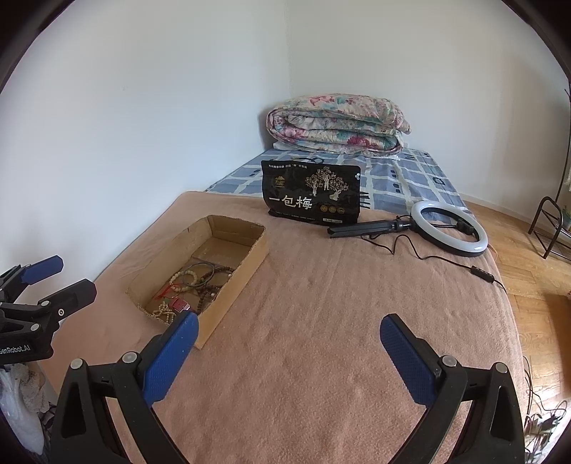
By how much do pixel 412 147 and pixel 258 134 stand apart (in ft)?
3.50

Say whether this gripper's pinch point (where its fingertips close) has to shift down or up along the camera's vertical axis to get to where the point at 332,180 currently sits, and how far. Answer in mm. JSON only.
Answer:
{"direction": "up", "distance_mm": 185}

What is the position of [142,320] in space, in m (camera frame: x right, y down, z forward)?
(-0.275, 0.137, 0.334)

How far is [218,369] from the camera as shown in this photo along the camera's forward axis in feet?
0.89

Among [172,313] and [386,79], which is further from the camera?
[386,79]

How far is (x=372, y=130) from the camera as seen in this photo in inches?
36.05

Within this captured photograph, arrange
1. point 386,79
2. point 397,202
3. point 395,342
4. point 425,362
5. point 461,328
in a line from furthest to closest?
point 386,79 > point 397,202 > point 461,328 > point 395,342 > point 425,362

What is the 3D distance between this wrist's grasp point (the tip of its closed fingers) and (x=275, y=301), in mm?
243

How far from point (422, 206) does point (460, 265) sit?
0.23 metres

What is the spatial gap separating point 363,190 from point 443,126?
3.612ft

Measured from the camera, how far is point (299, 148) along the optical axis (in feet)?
3.61

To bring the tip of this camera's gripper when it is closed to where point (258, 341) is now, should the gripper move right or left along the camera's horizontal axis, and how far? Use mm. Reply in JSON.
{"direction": "left", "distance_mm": 43}

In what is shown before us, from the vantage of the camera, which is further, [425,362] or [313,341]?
[313,341]

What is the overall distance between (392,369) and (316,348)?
117 millimetres

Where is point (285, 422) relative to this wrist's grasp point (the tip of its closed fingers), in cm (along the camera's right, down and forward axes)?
(-0.3, 18.0, 8.1)

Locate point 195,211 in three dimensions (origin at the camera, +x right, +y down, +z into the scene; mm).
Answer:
(-281, -113, 627)

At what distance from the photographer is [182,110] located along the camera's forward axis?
0.59 metres

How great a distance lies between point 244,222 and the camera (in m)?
0.45

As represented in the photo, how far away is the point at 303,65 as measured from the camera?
1.15 m

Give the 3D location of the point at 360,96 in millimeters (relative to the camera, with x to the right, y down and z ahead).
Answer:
(370, -768, 876)

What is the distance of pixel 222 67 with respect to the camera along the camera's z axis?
0.67 meters

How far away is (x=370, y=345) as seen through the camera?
0.28 meters

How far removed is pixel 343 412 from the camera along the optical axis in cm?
21.3

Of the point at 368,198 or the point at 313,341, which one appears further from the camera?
the point at 368,198

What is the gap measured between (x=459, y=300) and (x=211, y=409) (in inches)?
17.97

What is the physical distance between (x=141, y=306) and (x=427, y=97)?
1787mm

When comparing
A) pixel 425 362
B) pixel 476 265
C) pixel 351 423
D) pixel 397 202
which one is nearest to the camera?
pixel 425 362
